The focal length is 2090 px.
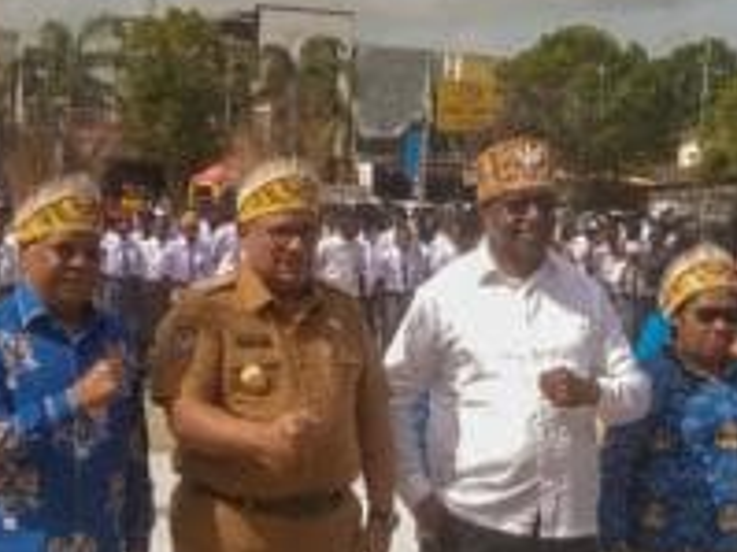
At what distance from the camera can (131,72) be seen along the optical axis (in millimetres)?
49818

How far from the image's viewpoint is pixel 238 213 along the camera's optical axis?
198 inches

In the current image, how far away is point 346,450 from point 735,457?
4.01ft

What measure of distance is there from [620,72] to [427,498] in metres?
62.9

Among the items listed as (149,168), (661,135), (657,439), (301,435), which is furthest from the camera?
(661,135)

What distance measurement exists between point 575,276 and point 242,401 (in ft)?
3.59

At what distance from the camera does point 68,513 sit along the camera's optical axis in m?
4.65

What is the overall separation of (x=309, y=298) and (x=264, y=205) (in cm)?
25

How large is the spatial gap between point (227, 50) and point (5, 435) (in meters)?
47.9

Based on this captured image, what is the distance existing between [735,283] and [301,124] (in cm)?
292

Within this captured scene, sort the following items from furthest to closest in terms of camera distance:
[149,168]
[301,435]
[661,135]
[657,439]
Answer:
[661,135] > [149,168] > [657,439] > [301,435]

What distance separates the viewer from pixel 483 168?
17.6 ft

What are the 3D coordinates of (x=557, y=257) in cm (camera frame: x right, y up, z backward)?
(49, 5, -544)

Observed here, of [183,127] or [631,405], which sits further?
[183,127]

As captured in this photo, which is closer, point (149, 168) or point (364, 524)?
point (364, 524)

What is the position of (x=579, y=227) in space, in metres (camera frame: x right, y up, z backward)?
(2.75, 0.63, -27.53)

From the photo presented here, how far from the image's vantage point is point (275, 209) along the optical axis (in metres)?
4.86

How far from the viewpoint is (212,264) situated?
23123mm

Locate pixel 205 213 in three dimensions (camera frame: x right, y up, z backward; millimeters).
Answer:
(-1903, 736, -24317)

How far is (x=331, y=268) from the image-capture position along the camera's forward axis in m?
23.0

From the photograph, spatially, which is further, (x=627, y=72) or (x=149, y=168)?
(x=627, y=72)

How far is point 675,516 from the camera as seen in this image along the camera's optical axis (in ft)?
18.2

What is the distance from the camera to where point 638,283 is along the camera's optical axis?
2548cm
